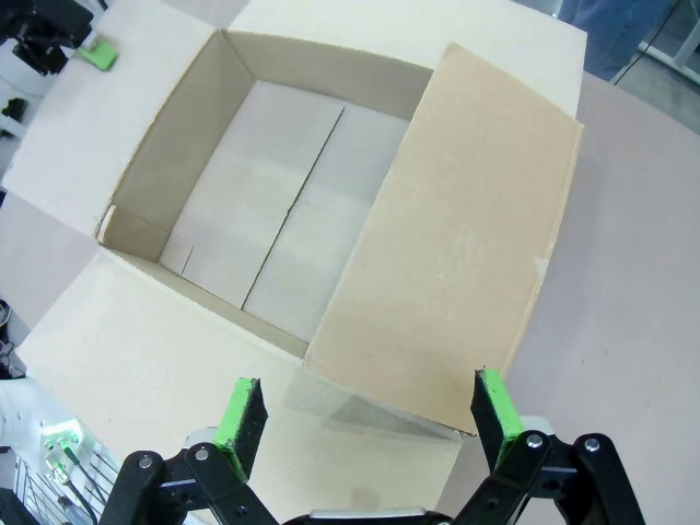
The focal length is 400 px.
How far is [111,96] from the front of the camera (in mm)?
298

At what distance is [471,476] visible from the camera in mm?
320

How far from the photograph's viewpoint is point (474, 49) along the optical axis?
0.939 feet

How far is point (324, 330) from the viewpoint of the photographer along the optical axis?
0.723 feet

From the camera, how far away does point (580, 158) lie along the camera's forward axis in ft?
1.155

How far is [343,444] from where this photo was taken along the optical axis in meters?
0.235

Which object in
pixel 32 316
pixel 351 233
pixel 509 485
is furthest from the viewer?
pixel 32 316

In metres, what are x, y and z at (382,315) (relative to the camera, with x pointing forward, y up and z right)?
(0.224, -0.025, 0.018)

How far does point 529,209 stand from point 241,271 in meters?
0.273

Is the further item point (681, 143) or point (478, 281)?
point (681, 143)

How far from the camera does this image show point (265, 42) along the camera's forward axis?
338mm

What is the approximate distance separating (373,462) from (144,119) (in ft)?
1.120

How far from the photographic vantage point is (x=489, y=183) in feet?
0.779

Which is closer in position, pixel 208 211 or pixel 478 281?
pixel 478 281

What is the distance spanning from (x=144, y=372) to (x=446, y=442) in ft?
0.705

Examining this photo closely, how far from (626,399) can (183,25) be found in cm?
57.0

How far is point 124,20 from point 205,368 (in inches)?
13.49

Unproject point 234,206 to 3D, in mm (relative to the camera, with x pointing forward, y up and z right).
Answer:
(401, 69, -122)

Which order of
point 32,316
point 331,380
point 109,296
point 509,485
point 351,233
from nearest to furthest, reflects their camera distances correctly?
point 509,485 → point 331,380 → point 109,296 → point 351,233 → point 32,316

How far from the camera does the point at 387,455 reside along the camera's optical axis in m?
0.232

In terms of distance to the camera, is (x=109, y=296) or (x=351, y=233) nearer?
(x=109, y=296)

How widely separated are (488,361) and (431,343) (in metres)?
0.041

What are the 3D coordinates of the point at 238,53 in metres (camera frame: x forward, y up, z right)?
(0.374, 0.238, -0.122)
